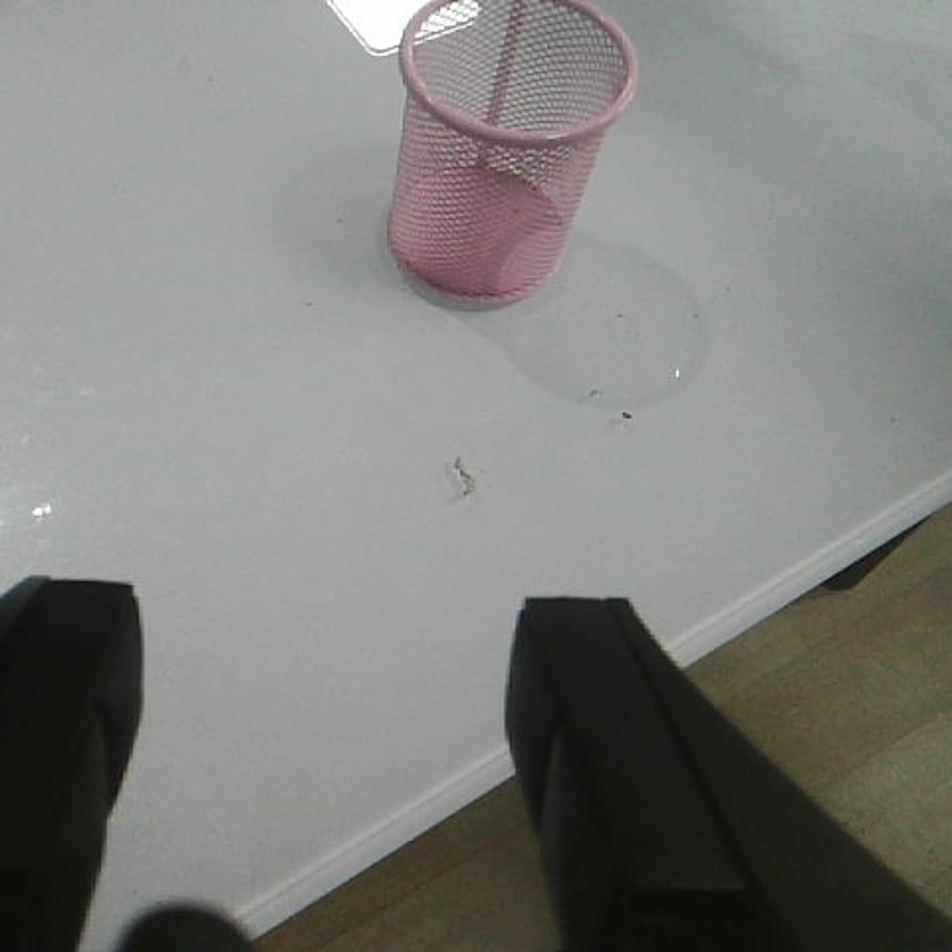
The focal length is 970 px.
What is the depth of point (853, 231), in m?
0.463
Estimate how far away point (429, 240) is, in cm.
41.9
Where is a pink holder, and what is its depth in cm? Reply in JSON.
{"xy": [520, 84], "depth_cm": 42.2}
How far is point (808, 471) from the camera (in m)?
0.395
